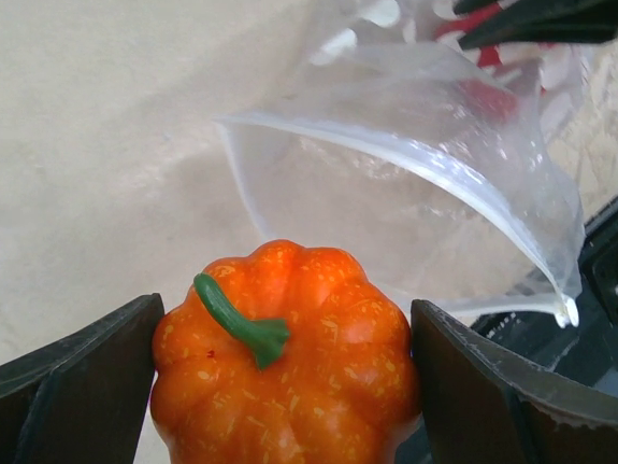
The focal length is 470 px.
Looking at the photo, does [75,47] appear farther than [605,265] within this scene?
No

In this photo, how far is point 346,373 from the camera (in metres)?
0.123

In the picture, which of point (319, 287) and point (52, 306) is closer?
point (319, 287)

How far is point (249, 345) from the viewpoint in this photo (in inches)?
5.07

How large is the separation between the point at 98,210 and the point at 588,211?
1.342 feet

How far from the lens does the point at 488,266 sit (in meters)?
0.381

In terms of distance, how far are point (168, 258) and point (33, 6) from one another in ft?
0.517

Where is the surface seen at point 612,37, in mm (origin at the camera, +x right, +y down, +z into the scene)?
(159, -102, 239)

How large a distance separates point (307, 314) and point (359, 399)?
1.14 inches

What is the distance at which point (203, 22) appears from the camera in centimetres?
28.7

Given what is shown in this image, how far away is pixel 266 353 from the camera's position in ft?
0.421

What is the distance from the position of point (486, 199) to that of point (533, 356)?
0.273 m

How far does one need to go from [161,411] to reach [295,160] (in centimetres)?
21.2

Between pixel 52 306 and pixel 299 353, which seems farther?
pixel 52 306

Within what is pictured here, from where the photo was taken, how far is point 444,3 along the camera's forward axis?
323 mm

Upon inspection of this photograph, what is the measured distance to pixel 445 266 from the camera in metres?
0.364

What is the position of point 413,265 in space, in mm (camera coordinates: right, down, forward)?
(79, 25, 352)

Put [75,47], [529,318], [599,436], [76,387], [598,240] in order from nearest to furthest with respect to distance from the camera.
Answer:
[599,436] → [76,387] → [75,47] → [529,318] → [598,240]

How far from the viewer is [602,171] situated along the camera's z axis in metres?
0.429

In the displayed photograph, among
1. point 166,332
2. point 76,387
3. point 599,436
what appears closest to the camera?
point 599,436

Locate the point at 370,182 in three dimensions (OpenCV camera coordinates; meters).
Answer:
(0.044, -0.036, 0.336)

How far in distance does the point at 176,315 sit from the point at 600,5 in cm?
23.6

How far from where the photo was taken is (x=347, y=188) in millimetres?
329
